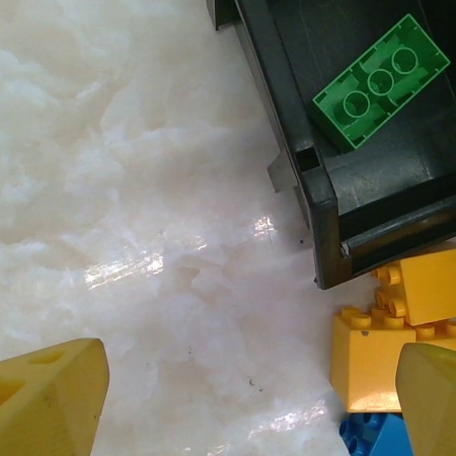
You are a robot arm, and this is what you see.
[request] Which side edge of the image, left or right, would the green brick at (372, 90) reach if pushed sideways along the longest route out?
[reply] left
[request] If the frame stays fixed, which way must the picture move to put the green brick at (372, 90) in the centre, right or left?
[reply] left
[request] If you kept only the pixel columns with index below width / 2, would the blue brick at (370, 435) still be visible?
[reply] no
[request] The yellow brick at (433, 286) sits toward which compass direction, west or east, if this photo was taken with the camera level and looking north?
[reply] east
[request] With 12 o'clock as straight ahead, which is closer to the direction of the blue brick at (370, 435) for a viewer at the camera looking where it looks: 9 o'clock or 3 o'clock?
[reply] 3 o'clock
